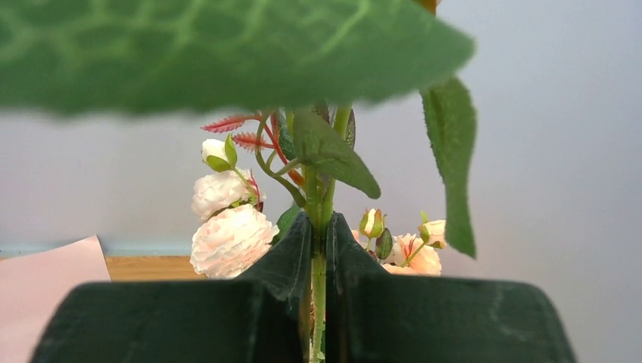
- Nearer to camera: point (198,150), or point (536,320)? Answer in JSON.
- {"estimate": "point (536,320)"}
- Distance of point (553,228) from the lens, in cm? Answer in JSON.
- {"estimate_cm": 63.2}
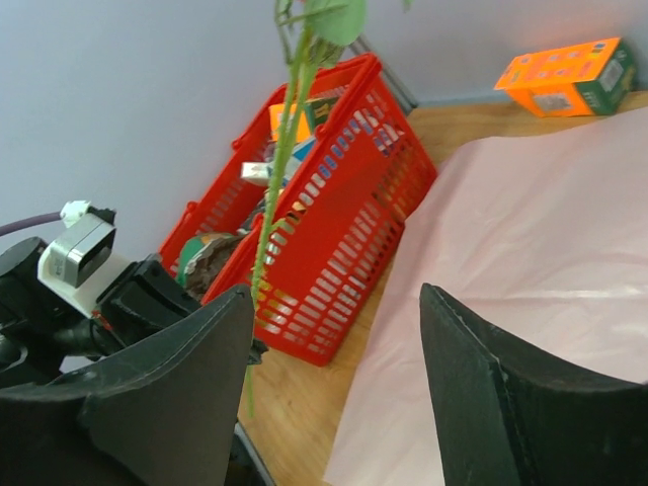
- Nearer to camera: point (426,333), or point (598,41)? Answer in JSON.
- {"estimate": "point (426,333)"}
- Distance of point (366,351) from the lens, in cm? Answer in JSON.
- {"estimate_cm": 62.8}
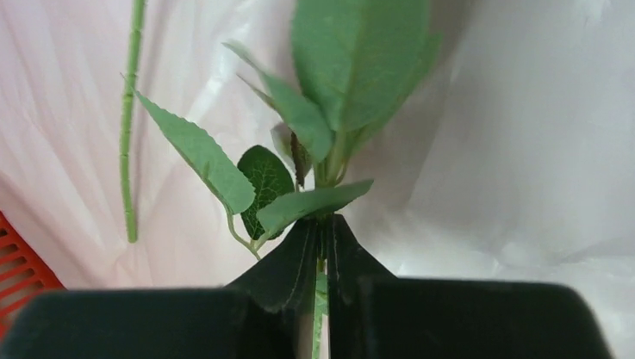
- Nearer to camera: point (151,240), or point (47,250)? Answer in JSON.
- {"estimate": "point (151,240)"}
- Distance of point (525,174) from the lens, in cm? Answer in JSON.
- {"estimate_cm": 12.0}
